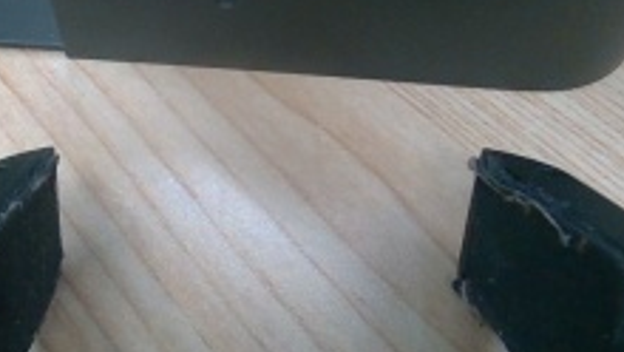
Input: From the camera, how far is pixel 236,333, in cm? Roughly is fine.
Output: Approximately 10 centimetres.
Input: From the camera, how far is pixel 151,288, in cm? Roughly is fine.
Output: Approximately 10 centimetres.
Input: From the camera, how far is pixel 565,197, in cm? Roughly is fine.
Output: Approximately 8 centimetres.
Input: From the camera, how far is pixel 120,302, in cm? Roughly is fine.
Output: Approximately 10 centimetres.
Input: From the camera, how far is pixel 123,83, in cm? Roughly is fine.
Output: Approximately 12 centimetres.
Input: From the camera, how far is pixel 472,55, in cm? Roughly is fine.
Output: Approximately 12 centimetres.
